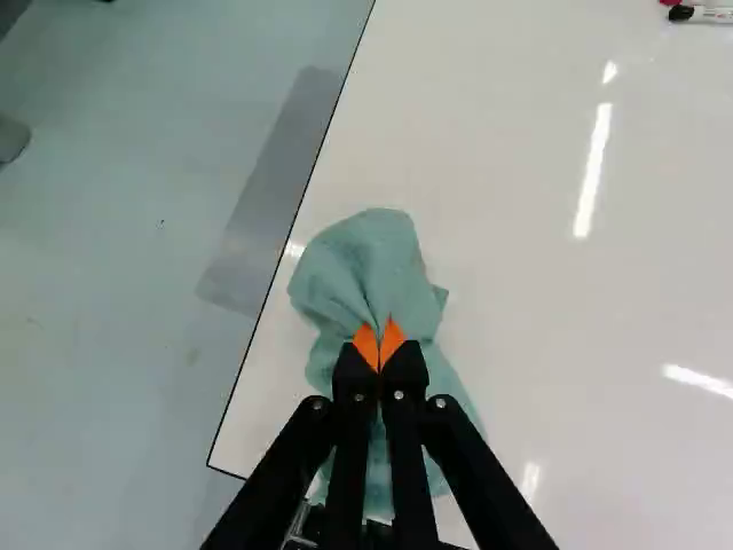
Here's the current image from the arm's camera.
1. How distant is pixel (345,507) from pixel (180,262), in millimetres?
1239
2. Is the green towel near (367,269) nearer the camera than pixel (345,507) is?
no
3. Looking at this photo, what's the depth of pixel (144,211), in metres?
1.100
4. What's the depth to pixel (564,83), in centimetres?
33.2
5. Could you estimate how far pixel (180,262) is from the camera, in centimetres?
105.6
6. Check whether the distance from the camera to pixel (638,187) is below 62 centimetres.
yes
